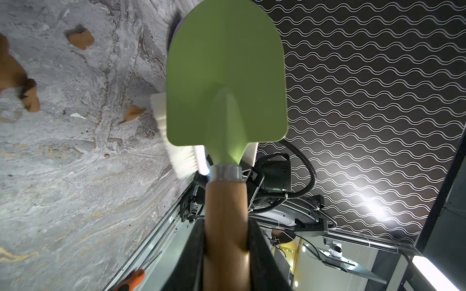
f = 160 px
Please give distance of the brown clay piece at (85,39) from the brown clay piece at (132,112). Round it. It comes to 10 centimeters.
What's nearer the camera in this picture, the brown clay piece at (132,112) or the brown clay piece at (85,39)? Pretty sure it's the brown clay piece at (85,39).
